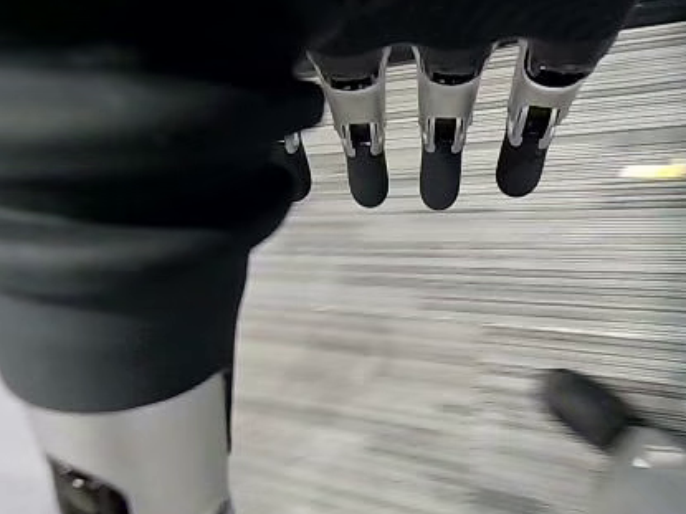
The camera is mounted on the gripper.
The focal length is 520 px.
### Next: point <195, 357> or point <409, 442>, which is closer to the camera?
point <195, 357>

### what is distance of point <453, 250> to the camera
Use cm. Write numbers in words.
sixty-nine centimetres

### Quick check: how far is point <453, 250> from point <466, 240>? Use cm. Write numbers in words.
two centimetres

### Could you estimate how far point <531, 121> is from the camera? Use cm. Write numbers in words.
fifteen centimetres

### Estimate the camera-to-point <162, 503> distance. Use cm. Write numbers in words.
eight centimetres

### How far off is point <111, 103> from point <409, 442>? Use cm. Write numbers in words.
sixty-five centimetres

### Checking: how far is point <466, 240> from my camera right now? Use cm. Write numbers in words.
sixty-nine centimetres

